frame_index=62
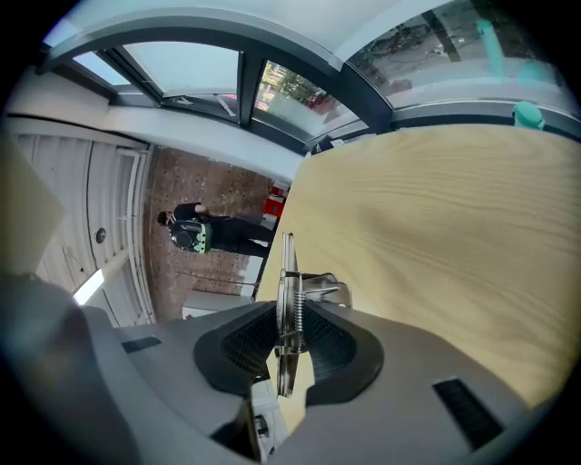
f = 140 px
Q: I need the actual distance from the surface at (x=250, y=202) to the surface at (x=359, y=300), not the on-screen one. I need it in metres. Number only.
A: 2.57
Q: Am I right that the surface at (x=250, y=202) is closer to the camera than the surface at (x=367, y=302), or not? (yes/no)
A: No.
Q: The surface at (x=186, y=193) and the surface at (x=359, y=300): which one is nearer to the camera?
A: surface at (x=359, y=300)
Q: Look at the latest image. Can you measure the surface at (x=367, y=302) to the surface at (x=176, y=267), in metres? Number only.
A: 3.45
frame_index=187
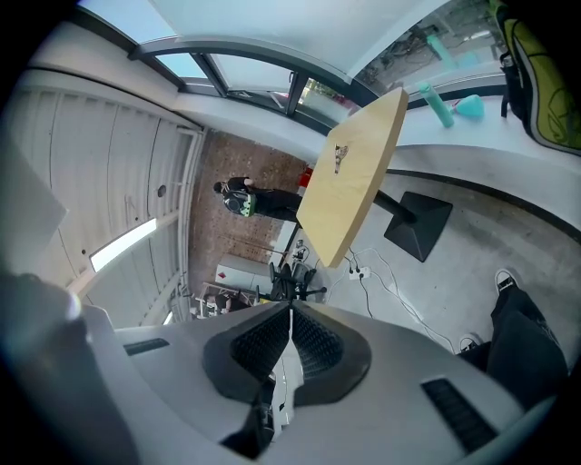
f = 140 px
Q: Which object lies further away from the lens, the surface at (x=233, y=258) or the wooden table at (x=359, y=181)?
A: surface at (x=233, y=258)
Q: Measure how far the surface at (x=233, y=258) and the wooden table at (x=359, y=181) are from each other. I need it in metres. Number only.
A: 3.58
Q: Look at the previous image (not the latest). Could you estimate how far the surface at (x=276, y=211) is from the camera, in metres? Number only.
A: 1.80
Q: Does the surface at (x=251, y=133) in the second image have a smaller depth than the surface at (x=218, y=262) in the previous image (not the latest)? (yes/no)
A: Yes.
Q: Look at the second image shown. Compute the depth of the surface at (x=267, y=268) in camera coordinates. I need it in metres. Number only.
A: 3.61
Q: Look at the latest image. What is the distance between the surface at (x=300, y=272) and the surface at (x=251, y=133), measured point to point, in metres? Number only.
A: 2.42
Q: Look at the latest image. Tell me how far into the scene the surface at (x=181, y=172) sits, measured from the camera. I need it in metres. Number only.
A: 2.46
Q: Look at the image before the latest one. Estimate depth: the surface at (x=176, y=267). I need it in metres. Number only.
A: 2.37
